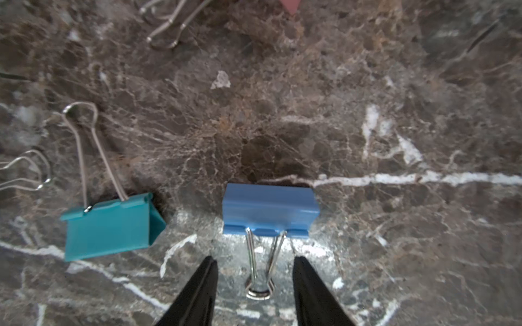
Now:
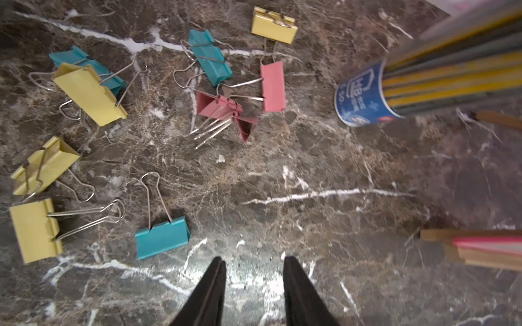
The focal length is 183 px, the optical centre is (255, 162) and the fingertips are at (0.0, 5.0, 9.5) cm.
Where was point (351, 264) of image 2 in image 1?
[475, 318]
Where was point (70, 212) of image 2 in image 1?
out of view
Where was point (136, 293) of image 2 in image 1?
[93, 295]
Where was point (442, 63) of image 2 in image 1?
out of view
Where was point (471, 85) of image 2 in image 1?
out of view
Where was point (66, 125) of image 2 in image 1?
out of view
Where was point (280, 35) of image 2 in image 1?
out of view
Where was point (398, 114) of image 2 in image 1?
out of view
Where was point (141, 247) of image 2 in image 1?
[72, 241]
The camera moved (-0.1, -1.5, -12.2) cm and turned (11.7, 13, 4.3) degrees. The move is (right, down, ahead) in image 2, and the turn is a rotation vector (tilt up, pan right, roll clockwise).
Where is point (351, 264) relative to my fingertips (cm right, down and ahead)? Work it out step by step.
In image 1: (475, 318)
Lens distortion: small
Corrected for the turn = (475, 318) rotated by (-11.7, -13, -4.3) degrees = (432, 330)
Shift in x = 432 - 351 = 81 px
Pixels from centre = 432 - 255 = 177 px
Depth = (focal length * move right - pixels from centre * move ahead) / shift = (183 * (-0.1) - 177 * (-12.2)) / 81 = (-18.3 - (-2159.4)) / 81 = 2141.1 / 81 = 26.4 cm
Right of the camera ≈ 13.9 cm
Down from the camera ≈ 13.8 cm
From the fingertips = (right, down, depth) - fingertips = (13.9, 13.8, 26.4) - (0.0, 5.0, 9.5) = (13.9, 8.8, 16.9) cm
Is that point where the fingertips would close? no
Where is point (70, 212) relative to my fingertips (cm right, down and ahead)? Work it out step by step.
In image 1: out of view, so can't triangulate
Depth by eye ≈ 17.5 cm
Right of the camera ≈ -17.8 cm
Down from the camera ≈ 4.5 cm
From the fingertips = (right, down, depth) - fingertips = (-17.8, 4.5, 17.5) - (0.0, 5.0, 9.5) = (-17.8, -0.5, 8.0) cm
Is that point where the fingertips would close? no
